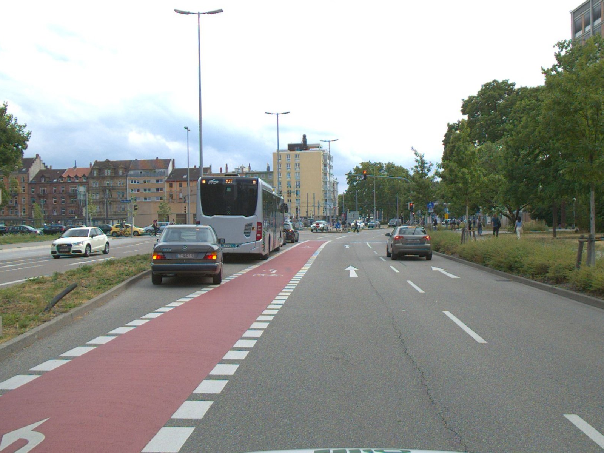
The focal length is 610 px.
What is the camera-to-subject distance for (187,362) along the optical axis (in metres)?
6.69

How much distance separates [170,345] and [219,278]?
7.54 meters

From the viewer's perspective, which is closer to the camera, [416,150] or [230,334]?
[230,334]

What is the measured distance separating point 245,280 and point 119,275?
3.53 meters

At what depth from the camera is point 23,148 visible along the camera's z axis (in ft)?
155

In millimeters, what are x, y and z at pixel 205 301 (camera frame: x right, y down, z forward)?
(-1857, 1390, 11916)

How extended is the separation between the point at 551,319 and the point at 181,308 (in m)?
6.26

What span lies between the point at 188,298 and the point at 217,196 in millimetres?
10983

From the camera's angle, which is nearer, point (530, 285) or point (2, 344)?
point (2, 344)

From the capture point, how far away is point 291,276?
58.2ft

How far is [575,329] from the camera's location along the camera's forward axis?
8743 millimetres

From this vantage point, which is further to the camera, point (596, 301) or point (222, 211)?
point (222, 211)

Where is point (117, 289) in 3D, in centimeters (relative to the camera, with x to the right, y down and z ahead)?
(-390, 127, 1315)

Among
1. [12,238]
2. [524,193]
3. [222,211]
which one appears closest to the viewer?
[222,211]

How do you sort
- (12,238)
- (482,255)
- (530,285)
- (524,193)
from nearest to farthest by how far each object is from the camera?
(530,285) < (482,255) < (524,193) < (12,238)

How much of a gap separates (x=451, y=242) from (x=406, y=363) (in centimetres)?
2442

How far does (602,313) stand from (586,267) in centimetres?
279

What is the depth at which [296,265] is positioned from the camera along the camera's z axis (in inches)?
893

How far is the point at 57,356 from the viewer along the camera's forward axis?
714 cm

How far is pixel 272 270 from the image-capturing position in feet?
65.7

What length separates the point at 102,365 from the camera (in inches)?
262

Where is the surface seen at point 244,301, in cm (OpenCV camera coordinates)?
(-114, 140, 1211)

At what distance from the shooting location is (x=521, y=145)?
37194mm
